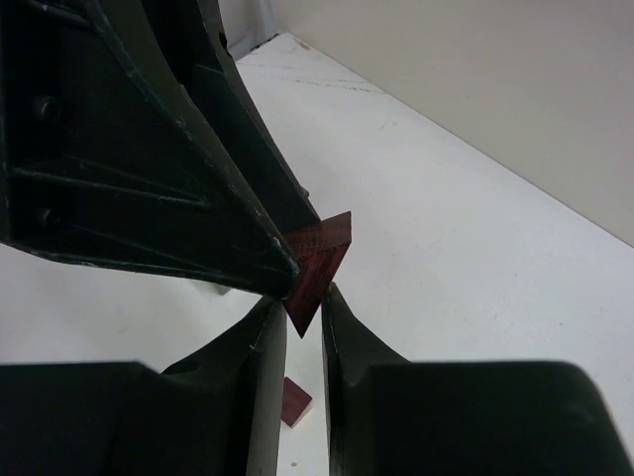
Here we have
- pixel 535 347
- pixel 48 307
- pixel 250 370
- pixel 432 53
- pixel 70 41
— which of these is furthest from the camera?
pixel 432 53

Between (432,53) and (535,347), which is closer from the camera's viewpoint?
(535,347)

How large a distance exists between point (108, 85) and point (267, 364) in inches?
3.15

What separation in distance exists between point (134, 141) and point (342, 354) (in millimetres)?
78

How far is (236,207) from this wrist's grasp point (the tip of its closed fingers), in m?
0.051

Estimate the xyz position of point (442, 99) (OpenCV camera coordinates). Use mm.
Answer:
(182, -208, 575)

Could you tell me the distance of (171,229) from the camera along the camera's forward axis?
116 mm

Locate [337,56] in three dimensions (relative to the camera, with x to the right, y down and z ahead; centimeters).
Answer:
(3.2, -32.4, 68.4)

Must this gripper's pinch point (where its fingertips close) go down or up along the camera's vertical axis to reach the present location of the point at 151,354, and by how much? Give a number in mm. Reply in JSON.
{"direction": "down", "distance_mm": 113}

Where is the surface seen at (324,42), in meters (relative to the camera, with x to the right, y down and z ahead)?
(0.010, -0.349, 0.684)

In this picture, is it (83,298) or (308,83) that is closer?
(83,298)

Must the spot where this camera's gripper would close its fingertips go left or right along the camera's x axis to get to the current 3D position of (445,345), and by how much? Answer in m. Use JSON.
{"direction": "right", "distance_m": 0.152}

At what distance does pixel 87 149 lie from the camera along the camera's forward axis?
107 millimetres

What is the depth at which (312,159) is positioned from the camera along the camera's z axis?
59.0 centimetres

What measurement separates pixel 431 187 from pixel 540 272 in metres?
0.180

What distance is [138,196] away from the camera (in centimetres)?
11.1

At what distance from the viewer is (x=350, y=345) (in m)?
0.086

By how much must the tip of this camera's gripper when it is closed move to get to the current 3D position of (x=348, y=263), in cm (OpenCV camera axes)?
(4.3, 1.0, 35.7)

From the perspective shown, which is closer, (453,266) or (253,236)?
(253,236)

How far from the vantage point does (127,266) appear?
11.5cm

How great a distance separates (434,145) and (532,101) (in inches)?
6.02

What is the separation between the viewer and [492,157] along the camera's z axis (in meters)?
0.577

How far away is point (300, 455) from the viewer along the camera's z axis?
0.400 meters

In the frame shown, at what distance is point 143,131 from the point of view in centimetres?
10.3

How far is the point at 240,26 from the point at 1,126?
0.815 m

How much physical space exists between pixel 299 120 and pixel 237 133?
20.10 inches

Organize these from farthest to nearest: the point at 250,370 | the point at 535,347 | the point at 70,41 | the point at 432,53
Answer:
the point at 432,53 → the point at 535,347 → the point at 70,41 → the point at 250,370
